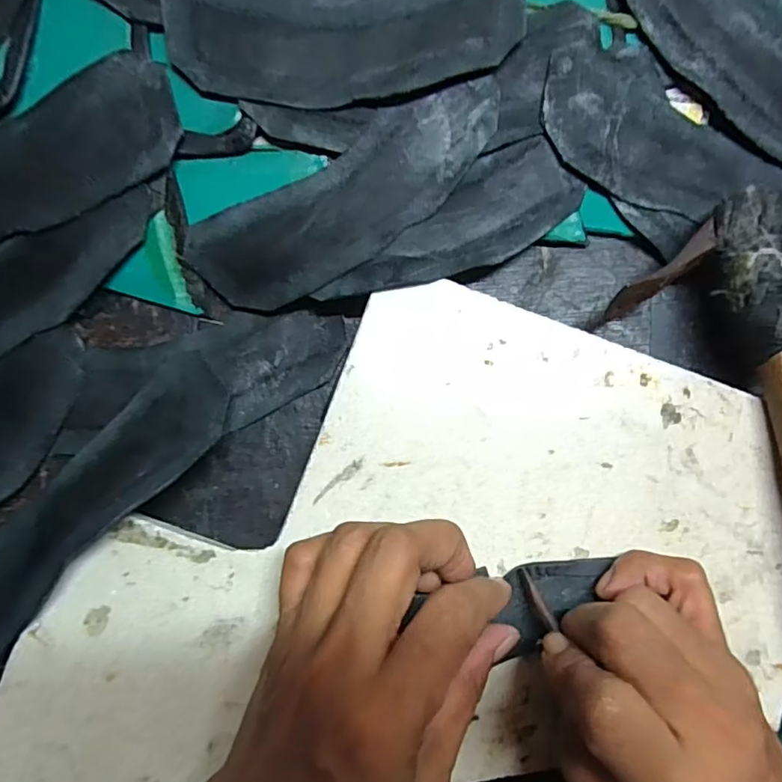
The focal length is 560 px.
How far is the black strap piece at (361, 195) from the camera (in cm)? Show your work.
Opposite edges: (194, 272), (499, 94)
True size: about 15.4 cm
Apparent size = sqrt((499 - 194)^2 + (272 - 94)^2) = 353 px
Depth = focal length * true size / apparent size = 560 * 15.4 / 353 = 24.4 cm
